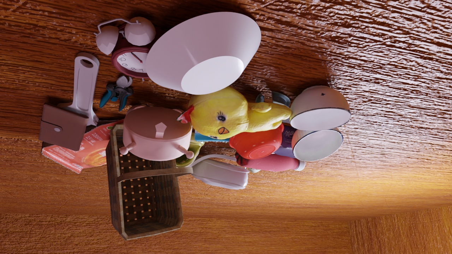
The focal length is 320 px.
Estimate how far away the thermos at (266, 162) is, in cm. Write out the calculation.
Edge pixels: (236, 161), (305, 163)
Real span across the line of sight ≈ 20.2 cm
Span in pixels = √((305 − 236)² + (163 − 161)²) = 69 px
Distance from the camera = focal length × real span / span in pixels = 320 × 20.2 / 69 = 93.7 cm
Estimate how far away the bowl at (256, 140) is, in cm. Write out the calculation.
Edge pixels: (228, 142), (283, 129)
Real span across the line of sight ≈ 12.6 cm
Span in pixels = √((283 − 228)² + (142 − 129)²) = 57 px
Distance from the camera = focal length × real span / span in pixels = 320 × 12.6 / 57 = 70.7 cm
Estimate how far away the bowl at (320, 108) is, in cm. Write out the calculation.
Edge pixels: (290, 108), (350, 109)
Real span across the line of sight ≈ 11.5 cm
Span in pixels = √((350 − 290)² + (109 − 108)²) = 60 px
Distance from the camera = focal length × real span / span in pixels = 320 × 11.5 / 60 = 61.3 cm
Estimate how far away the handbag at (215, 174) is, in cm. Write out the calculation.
Edge pixels: (188, 166), (248, 177)
Real span across the line of sight ≈ 19.2 cm
Span in pixels = √((248 − 188)² + (177 − 166)²) = 61 px
Distance from the camera = focal length × real span / span in pixels = 320 × 19.2 / 61 = 100.7 cm
